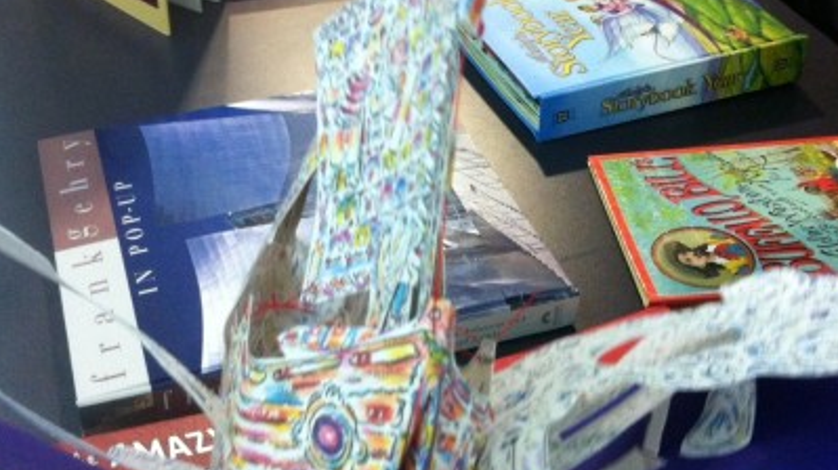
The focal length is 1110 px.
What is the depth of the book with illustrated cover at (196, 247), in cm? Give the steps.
Opposite edges: (73, 392), (572, 283)
Actual span ~ 35.7 cm
Span in pixels = sqrt((572 - 73)**2 + (392 - 283)**2) = 511 px
Distance = focal length * actual span / span in pixels = 1110 * 35.7 / 511 = 77.5 cm
